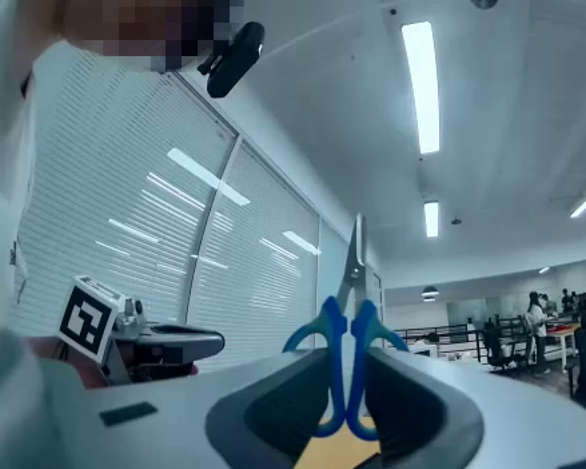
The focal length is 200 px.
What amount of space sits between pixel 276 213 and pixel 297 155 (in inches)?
28.78

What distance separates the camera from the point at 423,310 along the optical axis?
19.004 ft

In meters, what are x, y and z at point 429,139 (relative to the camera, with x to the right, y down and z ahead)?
(1.181, -0.901, 1.468)

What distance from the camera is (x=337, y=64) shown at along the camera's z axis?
5.862 feet

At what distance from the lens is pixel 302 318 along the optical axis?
1482 millimetres

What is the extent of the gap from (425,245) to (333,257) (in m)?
3.25

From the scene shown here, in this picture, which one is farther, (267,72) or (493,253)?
(493,253)

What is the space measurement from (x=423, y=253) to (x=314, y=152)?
3569 millimetres

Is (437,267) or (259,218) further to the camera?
(437,267)

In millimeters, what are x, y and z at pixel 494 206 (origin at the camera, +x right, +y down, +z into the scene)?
(4147, -695, 2883)

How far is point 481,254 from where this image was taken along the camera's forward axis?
3.17m

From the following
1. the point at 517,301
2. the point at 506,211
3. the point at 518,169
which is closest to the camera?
the point at 518,169

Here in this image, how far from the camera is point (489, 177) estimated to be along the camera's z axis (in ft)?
7.89

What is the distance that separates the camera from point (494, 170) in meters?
2.25

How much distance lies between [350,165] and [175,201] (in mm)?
2663

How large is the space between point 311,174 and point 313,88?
1052 mm

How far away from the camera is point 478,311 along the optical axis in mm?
4615

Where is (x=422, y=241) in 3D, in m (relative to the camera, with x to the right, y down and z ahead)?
(3.037, 0.128, 4.106)

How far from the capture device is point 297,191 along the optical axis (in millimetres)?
1732

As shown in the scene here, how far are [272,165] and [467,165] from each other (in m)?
3.10

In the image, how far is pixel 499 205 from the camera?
2.79 metres

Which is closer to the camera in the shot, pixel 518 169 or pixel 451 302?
pixel 518 169

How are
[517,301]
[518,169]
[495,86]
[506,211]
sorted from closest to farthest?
1. [495,86]
2. [518,169]
3. [506,211]
4. [517,301]
